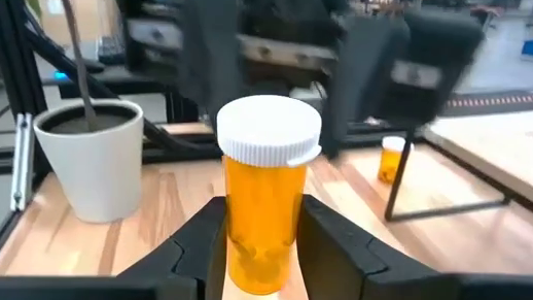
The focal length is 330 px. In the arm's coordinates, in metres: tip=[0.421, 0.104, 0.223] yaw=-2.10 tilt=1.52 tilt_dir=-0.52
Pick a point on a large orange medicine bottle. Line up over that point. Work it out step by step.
Large orange medicine bottle: at (267, 208)
Where the gripper would land: (257, 208)
Error right in the image ~ 0.001 m
Error up in the image ~ -0.016 m
Image right, in the arm's axes = (cos(yaw), sin(yaw)) = (cos(-2.10), sin(-2.10)) = (-0.505, -0.863)
Image up, in the arm's axes = (-sin(yaw), cos(yaw)) = (0.863, -0.505)
Move = error right * image right + error up * image up = 0.001 * (-0.505, -0.863) + (-0.016) * (0.863, -0.505) = (-0.014, 0.007) m
Target = tip + move = (0.421, 0.104) + (-0.014, 0.007) = (0.407, 0.111) m
Length of the move = sqrt((-0.014)**2 + 0.007**2) = 0.016 m
Lined up before moving (within 0.02 m)? 0.016 < 0.02, so yes
